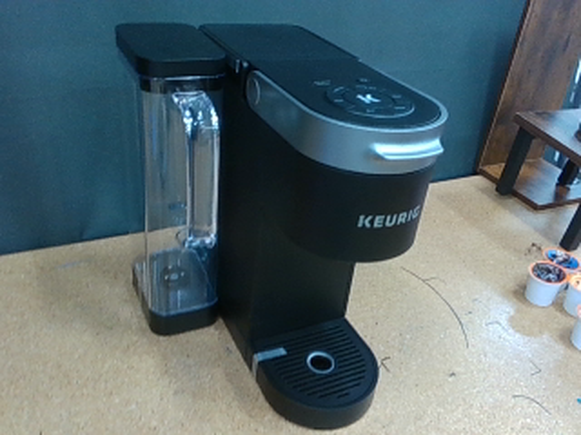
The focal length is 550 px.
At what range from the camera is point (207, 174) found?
475 mm

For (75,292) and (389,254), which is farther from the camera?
(75,292)

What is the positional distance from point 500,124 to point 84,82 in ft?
2.361

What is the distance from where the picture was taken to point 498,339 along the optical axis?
665 millimetres

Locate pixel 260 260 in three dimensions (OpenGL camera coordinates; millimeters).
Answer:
(-36, -40, -517)

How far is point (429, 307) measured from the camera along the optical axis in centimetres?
70.2

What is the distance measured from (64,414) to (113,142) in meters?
0.344

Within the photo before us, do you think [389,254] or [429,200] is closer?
[389,254]

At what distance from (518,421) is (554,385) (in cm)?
7.9

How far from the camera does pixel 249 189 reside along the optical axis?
0.500m

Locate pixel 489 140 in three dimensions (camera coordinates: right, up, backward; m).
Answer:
(0.352, 0.143, -1.038)

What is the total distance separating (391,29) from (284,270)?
0.498 metres

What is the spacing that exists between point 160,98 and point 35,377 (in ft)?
0.980

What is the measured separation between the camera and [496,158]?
42.10 inches

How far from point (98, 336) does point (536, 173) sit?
32.87 inches

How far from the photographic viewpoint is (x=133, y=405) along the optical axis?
0.526 m

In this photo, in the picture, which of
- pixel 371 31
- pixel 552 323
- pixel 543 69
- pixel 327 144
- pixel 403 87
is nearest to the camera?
pixel 327 144

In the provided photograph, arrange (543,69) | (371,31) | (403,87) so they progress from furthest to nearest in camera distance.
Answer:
(543,69) → (371,31) → (403,87)

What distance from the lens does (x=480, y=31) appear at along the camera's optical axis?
946mm

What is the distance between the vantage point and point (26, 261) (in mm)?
688

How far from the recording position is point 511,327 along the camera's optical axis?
2.255 feet

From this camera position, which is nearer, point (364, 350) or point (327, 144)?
point (327, 144)

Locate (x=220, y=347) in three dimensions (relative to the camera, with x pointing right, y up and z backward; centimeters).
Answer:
(-8.5, -14.1, -60.1)
